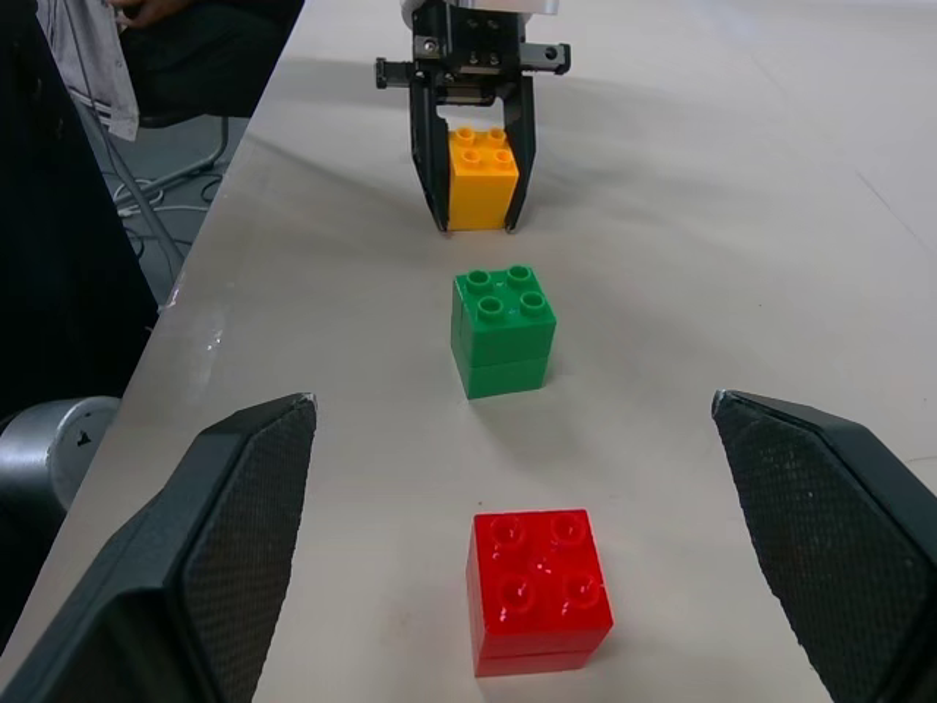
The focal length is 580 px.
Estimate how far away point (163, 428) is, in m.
0.221
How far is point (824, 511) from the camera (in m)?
0.073
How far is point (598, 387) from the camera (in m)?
0.232
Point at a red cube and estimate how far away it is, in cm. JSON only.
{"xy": [538, 585], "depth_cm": 14.4}
